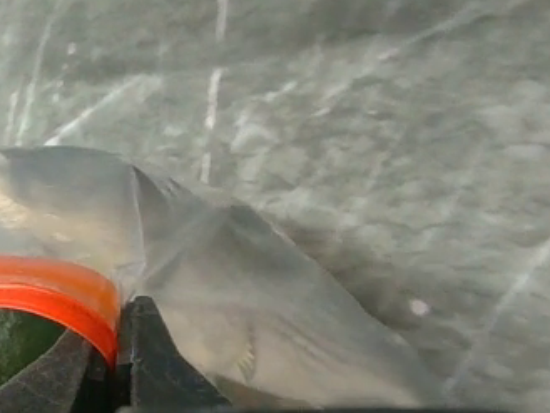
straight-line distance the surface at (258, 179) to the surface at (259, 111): 3 centimeters.
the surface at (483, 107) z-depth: 31 centimeters.
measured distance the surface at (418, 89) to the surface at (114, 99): 17 centimeters.
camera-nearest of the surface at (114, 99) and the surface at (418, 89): The surface at (418, 89).
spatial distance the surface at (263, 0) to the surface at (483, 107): 11 centimeters.
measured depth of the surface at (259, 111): 36 centimeters.
